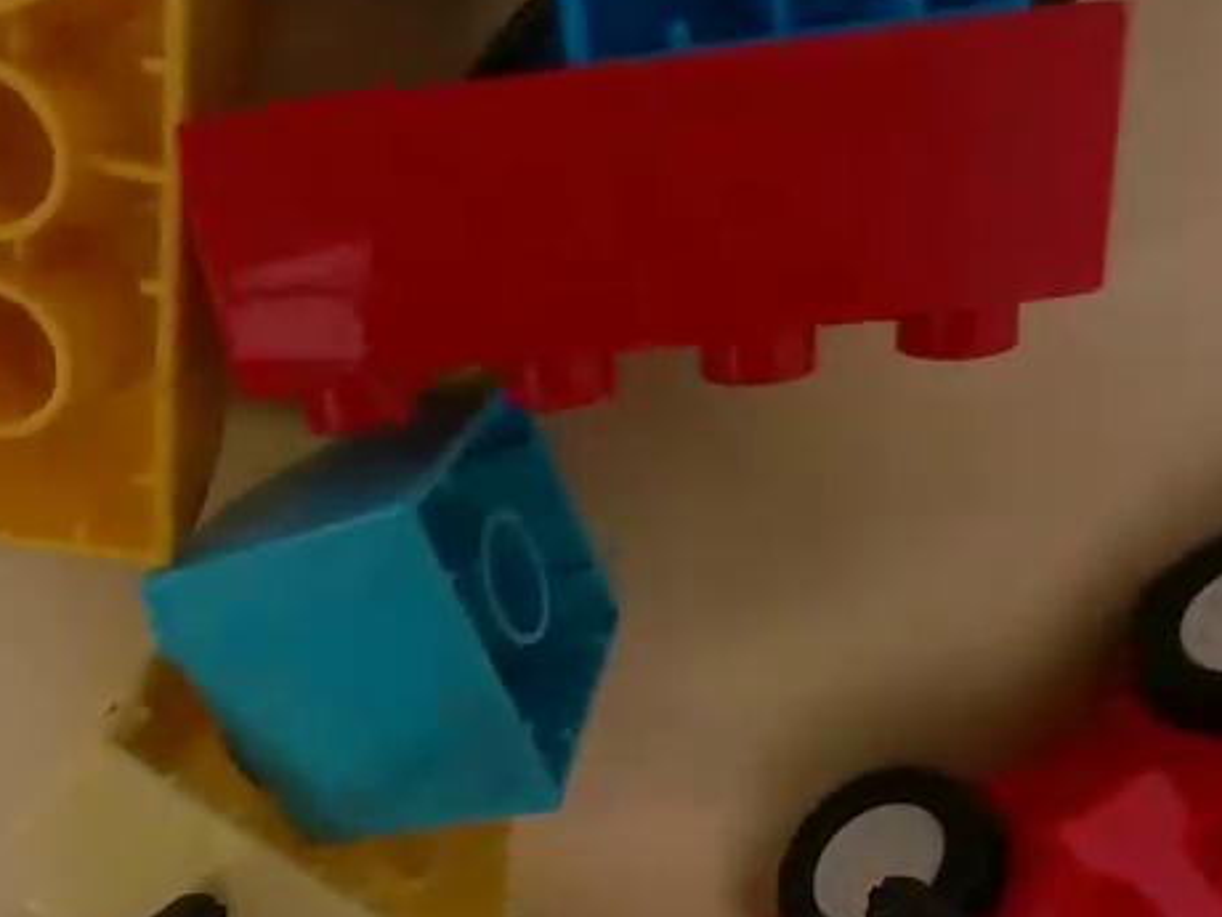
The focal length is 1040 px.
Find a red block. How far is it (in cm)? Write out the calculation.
Pixel: (726, 200)
Opposite edges: (207, 283), (1114, 169)
Apparent size = √((1114 − 207)² + (283 − 169)²) = 914 px
Physical size ≈ 6.7 cm
Depth = focal length × physical size ÷ apparent size = 1040 × 6.7 ÷ 914 = 7.6 cm
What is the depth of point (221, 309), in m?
0.079
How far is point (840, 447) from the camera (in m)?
0.116
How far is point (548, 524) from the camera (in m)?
0.104
